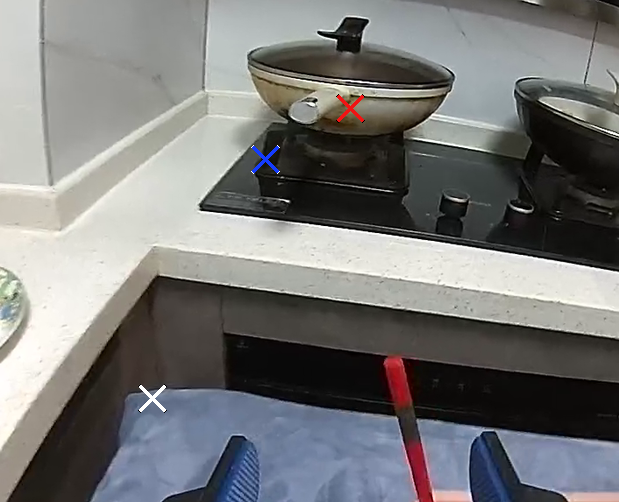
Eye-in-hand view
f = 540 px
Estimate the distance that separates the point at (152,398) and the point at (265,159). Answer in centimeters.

42.7 cm

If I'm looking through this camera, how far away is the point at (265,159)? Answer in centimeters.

80.4 cm

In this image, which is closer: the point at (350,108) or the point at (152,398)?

The point at (152,398)

